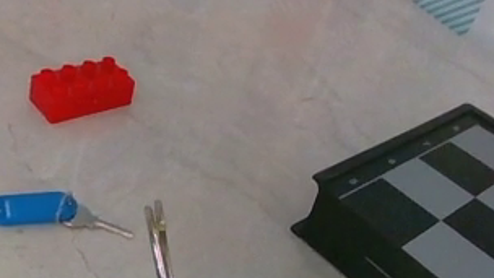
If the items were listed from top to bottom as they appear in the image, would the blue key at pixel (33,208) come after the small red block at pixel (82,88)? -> yes
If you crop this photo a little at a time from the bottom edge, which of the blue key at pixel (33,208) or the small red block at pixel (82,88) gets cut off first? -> the blue key
